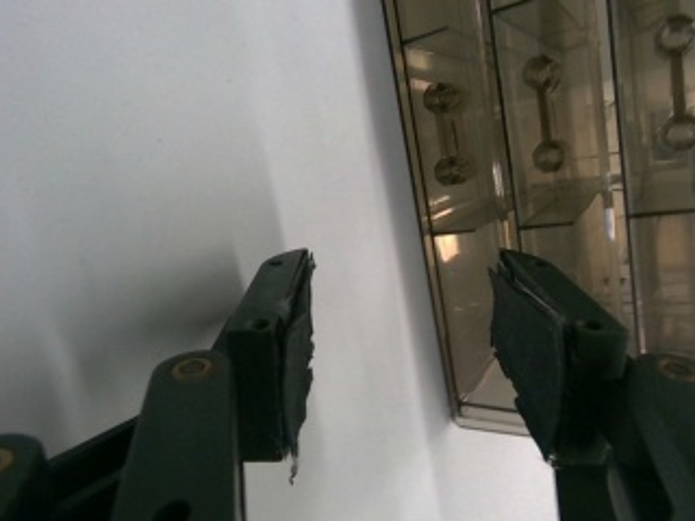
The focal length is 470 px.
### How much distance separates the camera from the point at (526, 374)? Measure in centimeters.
Approximately 8.5 cm.

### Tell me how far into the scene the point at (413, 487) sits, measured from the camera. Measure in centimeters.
The depth is 17.4 cm.

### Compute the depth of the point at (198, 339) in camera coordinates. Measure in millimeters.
Estimated at 105 mm.

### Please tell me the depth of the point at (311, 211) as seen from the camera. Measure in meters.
Depth: 0.136 m.

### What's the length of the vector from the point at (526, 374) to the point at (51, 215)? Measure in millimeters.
88 mm or so.

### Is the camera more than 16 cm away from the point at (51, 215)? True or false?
False

